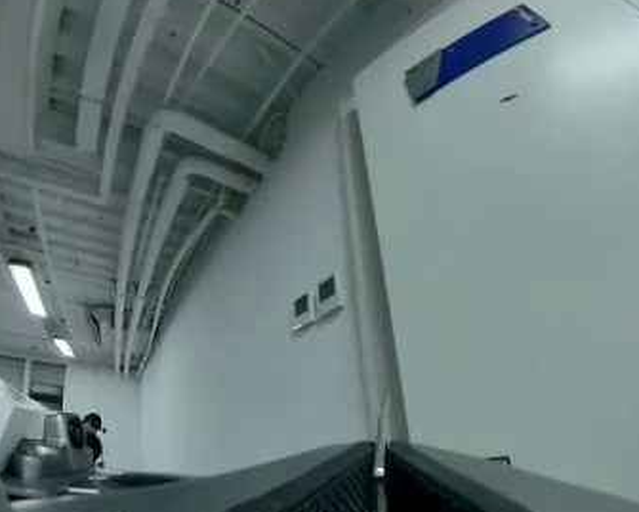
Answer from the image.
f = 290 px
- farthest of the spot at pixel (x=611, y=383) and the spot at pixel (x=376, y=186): The spot at pixel (x=376, y=186).
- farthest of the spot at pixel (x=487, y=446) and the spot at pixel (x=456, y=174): The spot at pixel (x=456, y=174).
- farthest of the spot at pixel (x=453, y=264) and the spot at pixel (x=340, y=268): The spot at pixel (x=340, y=268).
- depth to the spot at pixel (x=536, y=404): 21.3 centimetres.
